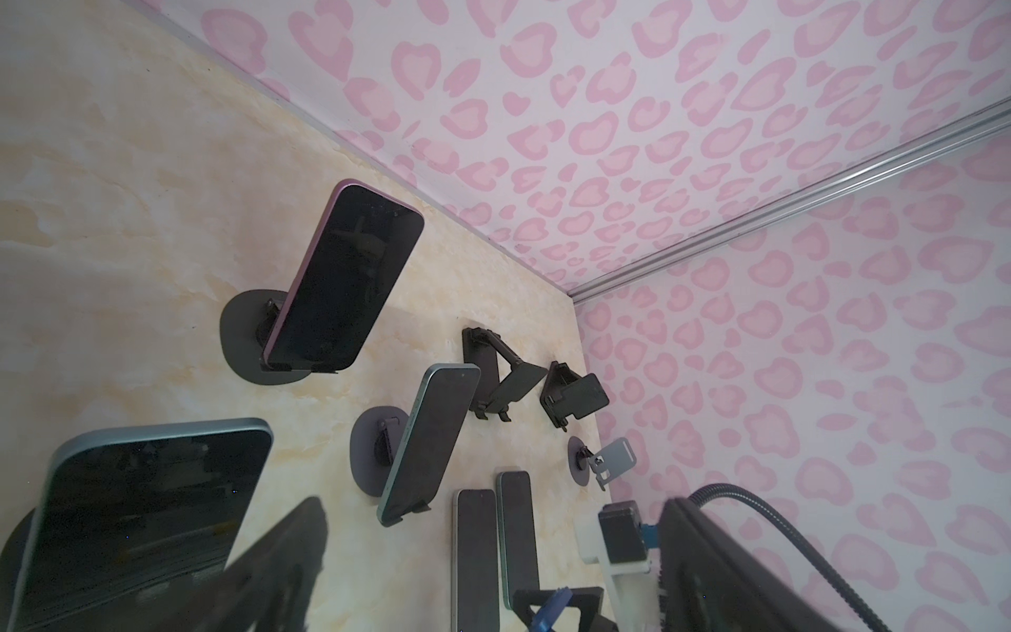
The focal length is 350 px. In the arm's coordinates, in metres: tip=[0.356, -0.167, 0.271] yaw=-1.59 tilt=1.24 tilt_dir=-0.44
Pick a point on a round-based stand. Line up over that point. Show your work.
Round-based stand: at (384, 417)
Where the gripper would land: (233, 542)
Offset right in the picture ~ 0.136 m
Offset up in the picture ~ 0.113 m
Picture right, in the arm's axes = (cos(yaw), sin(yaw)) = (cos(-1.59), sin(-1.59)) = (-0.019, -1.000)
Picture up, in the arm's axes = (-sin(yaw), cos(yaw)) = (1.000, -0.019)
Move = offset right * picture right + offset up * picture up = 0.136 * (-0.019, -1.000) + 0.113 * (1.000, -0.019) = (0.110, -0.138) m
Target = tip + move = (0.356, -0.167) + (0.110, -0.138) = (0.466, -0.305) m
Distance to move = sqrt(0.110**2 + (-0.138)**2) = 0.176 m
Lined up to begin with (within 0.02 m)? 0.176 >= 0.02, so no
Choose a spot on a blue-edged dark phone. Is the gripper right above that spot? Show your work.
Blue-edged dark phone: at (444, 398)
Where the gripper would land: (233, 542)
Offset right in the picture ~ 0.129 m
Offset up in the picture ~ 0.106 m
Picture right, in the arm's axes = (cos(yaw), sin(yaw)) = (cos(-1.59), sin(-1.59)) = (-0.019, -1.000)
Picture up, in the arm's axes = (-sin(yaw), cos(yaw)) = (1.000, -0.019)
Move = offset right * picture right + offset up * picture up = 0.129 * (-0.019, -1.000) + 0.106 * (1.000, -0.019) = (0.104, -0.131) m
Target = tip + move = (0.356, -0.167) + (0.104, -0.131) = (0.460, -0.298) m
Distance to move = sqrt(0.104**2 + (-0.131)**2) = 0.167 m
Lined up (within 0.02 m)? 0.167 >= 0.02, so no
